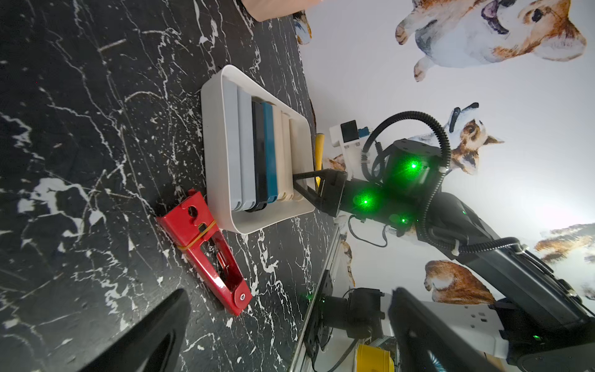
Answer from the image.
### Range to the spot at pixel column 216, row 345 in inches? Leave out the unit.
9.3

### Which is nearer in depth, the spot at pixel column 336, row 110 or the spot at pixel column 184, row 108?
spot at pixel column 184, row 108

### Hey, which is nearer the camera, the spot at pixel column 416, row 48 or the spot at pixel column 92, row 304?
spot at pixel column 92, row 304

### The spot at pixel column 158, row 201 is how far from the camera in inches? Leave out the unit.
7.6

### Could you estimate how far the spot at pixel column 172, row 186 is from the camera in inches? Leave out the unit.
8.1

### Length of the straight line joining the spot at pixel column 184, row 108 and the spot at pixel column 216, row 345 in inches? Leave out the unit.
9.9

